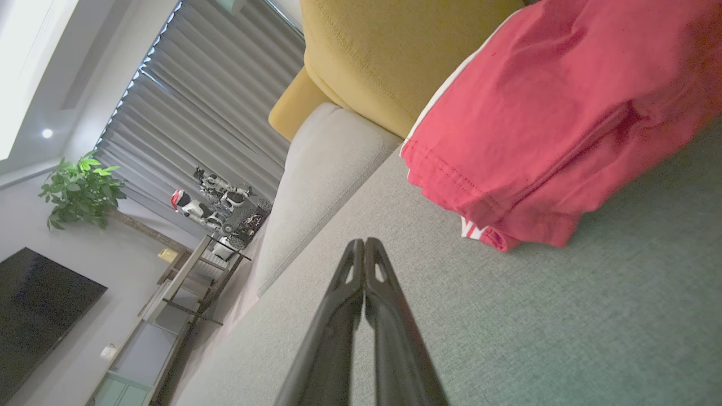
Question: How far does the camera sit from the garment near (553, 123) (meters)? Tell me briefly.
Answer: Close to 0.14 m.

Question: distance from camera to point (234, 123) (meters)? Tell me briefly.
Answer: Somewhere near 3.49 m.

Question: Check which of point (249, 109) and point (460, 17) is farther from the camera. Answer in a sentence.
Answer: Point (249, 109) is farther.

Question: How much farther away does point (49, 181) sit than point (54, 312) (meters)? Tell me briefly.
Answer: Roughly 0.62 m farther from the camera.

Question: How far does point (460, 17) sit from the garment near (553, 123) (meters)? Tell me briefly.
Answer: Best guess: 0.45 m.

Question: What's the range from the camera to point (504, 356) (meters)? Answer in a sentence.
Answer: It's roughly 0.15 m from the lens.

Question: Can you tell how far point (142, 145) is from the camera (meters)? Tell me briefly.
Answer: Close to 3.39 m.

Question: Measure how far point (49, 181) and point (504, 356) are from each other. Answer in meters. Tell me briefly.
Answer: Around 4.13 m, point to point.

